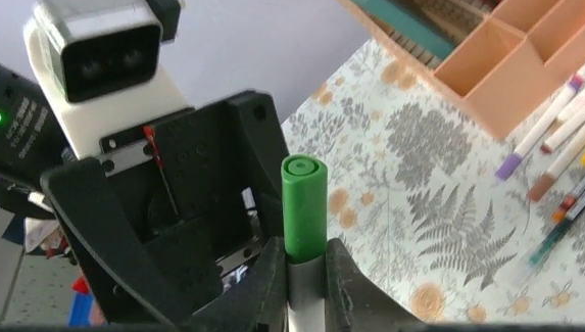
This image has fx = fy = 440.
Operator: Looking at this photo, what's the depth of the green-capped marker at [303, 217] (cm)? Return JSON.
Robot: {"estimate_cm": 12.0}
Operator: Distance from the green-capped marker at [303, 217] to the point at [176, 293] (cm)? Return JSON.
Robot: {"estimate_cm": 8.6}
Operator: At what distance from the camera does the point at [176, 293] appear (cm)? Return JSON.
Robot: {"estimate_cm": 17.8}
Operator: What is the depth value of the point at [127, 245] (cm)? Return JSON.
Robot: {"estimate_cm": 17.9}
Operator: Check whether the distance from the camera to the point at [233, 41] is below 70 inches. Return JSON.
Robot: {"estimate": true}
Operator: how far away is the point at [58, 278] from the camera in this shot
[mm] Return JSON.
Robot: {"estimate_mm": 2433}
